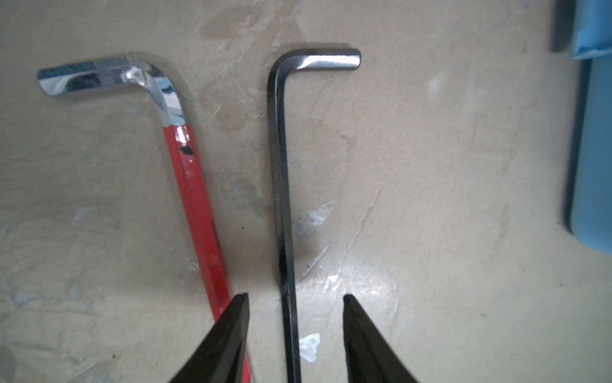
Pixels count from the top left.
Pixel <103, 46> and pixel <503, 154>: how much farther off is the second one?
Around 3.1 cm deeper.

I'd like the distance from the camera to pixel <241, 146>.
Approximately 10.6 cm.

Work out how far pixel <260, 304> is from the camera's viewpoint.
About 11.8 cm.

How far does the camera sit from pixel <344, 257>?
Its depth is about 12.0 cm.

